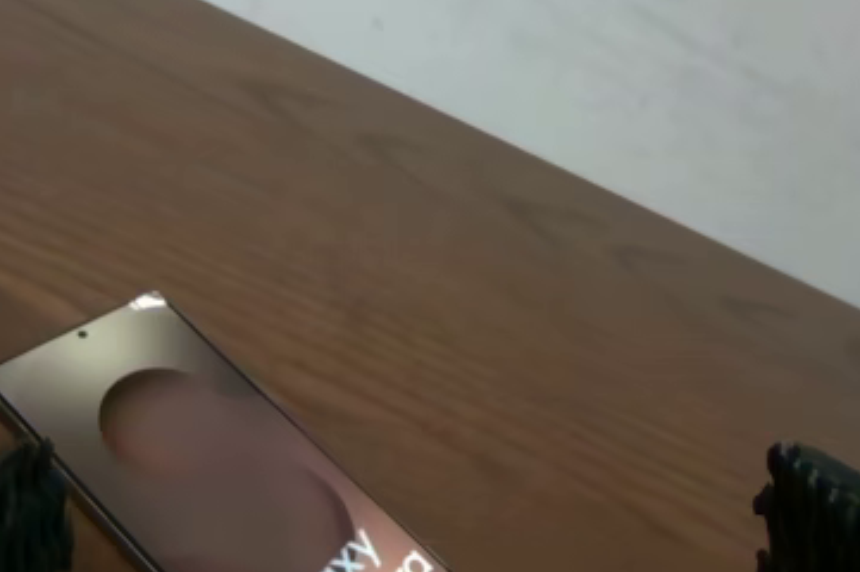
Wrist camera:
Relative to the gripper's current aim, how far over and up or down is the phone seen at column 270, row 549? Answer in a sentence.
Answer: To center the phone seen at column 270, row 549 on the tool axis, the gripper moves 5.1 cm left and 13.7 cm down.
how far forward along the gripper's pointing direction is the phone seen at column 270, row 549 relative to the finger tips
Answer in a sentence.
Answer: Along where the gripper points, the separation between its tips and the phone seen at column 270, row 549 is 10.7 cm.
